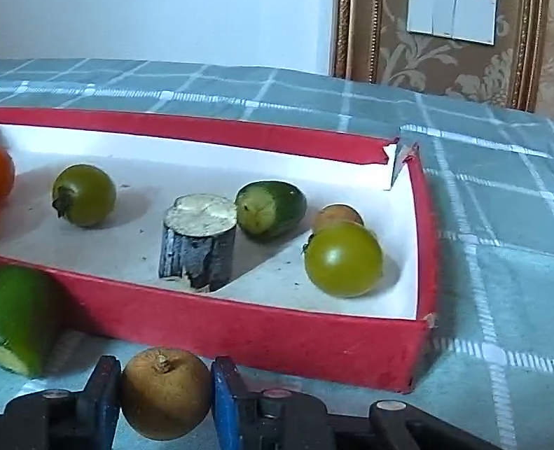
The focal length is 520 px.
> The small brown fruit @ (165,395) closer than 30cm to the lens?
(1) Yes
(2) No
(1)
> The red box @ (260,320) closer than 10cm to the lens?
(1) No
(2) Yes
(1)
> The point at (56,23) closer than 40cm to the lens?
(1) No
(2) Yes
(1)
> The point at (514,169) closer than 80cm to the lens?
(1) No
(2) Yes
(2)
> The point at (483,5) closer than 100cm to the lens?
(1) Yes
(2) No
(1)
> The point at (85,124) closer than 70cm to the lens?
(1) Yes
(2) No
(1)
